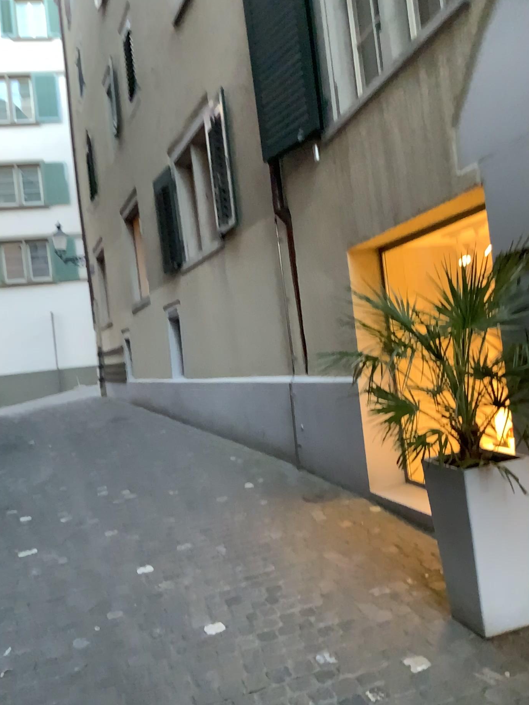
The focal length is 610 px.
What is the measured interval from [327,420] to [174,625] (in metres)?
2.31

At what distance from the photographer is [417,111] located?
3375 millimetres

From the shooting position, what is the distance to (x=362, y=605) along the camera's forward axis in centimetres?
286

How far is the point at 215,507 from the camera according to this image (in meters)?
4.60

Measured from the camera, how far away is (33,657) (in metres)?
2.71

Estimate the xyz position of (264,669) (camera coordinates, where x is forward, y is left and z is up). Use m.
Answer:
(2.43, 0.00, -1.25)

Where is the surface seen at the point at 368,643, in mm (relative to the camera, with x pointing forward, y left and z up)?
(2541, -427, -1194)

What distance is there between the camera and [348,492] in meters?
4.68

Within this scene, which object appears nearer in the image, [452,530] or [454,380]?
[454,380]

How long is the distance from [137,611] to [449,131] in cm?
288

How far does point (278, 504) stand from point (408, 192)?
7.82 ft

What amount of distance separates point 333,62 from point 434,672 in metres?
3.98

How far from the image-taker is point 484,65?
2779 millimetres

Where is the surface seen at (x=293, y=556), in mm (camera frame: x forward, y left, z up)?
(3525, -164, -1165)

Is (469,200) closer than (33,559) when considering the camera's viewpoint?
Yes

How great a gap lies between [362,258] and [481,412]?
2.27 m

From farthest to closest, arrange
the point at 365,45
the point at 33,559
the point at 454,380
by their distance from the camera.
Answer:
the point at 365,45 → the point at 33,559 → the point at 454,380

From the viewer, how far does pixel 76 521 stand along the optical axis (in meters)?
4.60

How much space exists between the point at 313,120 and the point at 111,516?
3.32 m

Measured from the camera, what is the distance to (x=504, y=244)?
9.38 feet

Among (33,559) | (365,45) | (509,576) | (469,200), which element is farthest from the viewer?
(365,45)

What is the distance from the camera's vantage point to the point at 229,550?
12.2 ft

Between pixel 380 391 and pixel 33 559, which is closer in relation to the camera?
pixel 380 391
